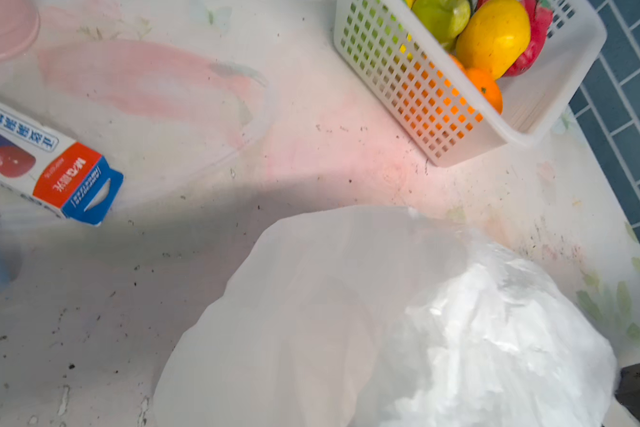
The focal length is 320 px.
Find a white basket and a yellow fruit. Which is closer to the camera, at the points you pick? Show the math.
White basket: pixel (385, 42), depth: about 31.9 cm
Yellow fruit: pixel (493, 39), depth: about 35.1 cm
Comparison: 31.9 < 35.1
Closer: white basket
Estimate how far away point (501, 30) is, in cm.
34.9
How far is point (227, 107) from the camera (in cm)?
30.6
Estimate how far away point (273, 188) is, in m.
0.300
